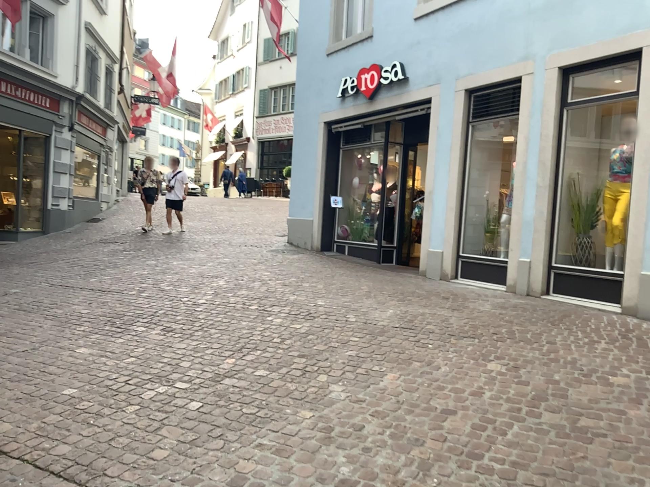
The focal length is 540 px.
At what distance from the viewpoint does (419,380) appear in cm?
359

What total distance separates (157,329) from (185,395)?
156 centimetres

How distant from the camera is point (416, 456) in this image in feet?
8.63

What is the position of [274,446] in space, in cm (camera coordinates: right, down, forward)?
(-23, 103, 275)

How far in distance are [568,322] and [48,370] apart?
434 cm

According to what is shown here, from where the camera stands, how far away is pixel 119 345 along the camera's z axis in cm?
447

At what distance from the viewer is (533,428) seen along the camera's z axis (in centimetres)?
290

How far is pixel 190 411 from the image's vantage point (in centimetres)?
320

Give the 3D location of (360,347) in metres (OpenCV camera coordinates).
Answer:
(0.32, 0.82, 4.28)

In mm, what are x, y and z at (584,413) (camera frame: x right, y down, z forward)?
(1496, 962, 3074)

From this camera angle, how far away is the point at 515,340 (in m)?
4.42

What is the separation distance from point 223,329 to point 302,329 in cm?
70

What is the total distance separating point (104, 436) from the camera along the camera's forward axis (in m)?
2.91

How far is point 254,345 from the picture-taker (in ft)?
14.4

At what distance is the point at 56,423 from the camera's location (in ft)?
10.1

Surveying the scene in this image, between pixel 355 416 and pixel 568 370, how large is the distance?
163 cm
